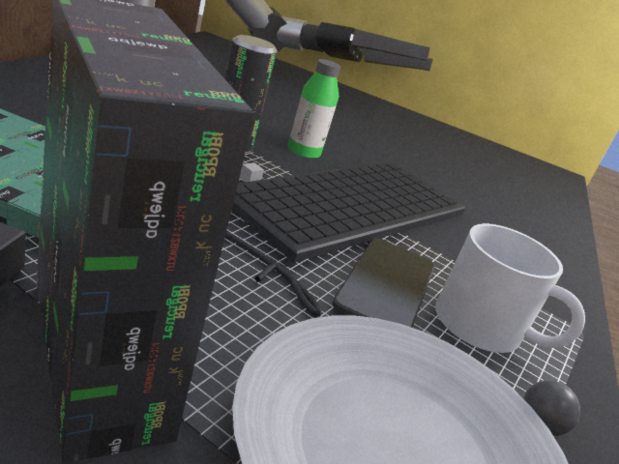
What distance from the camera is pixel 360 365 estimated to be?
1.434 feet

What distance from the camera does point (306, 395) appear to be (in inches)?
15.66

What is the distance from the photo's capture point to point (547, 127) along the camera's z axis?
3.496ft

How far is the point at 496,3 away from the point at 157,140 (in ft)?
3.109

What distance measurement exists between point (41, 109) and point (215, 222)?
517 millimetres

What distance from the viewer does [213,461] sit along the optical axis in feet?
1.122

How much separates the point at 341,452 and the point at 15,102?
561 millimetres

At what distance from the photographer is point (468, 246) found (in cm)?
50.6

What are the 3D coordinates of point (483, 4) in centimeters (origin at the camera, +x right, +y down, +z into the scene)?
(30.4, -39.9, 102.9)

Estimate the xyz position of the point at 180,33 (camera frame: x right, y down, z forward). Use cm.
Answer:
(-7.1, -10.9, 32.3)

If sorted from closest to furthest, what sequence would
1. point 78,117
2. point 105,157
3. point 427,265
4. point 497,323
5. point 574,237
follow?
point 105,157 → point 78,117 → point 497,323 → point 427,265 → point 574,237

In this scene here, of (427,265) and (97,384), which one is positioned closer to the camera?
(97,384)

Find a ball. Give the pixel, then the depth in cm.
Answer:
(554, 405), 41.8 cm

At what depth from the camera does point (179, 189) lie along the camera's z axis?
0.824 ft

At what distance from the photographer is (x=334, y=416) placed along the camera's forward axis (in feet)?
1.283

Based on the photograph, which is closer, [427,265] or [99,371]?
[99,371]

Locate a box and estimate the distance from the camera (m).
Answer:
[130, 219], 0.249 m

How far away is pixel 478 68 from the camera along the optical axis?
1.070 m

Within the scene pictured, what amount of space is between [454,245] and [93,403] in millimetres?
475

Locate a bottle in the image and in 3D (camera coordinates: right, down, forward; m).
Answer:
(315, 110), at (0.008, -0.156, 0.754)
